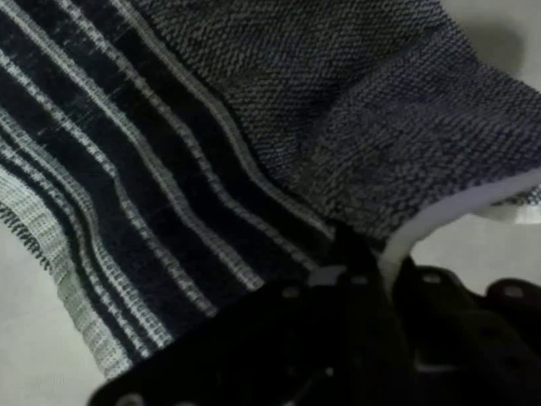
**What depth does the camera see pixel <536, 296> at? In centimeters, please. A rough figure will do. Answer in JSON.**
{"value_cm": 12}

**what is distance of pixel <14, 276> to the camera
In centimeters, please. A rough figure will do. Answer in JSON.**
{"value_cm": 27}

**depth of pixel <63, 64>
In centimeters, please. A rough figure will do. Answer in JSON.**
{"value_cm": 22}

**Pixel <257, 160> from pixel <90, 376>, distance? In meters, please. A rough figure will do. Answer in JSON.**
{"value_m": 0.17}

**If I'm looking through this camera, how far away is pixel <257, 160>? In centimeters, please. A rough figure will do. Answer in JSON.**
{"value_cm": 23}

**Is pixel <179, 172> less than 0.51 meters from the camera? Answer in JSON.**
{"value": true}

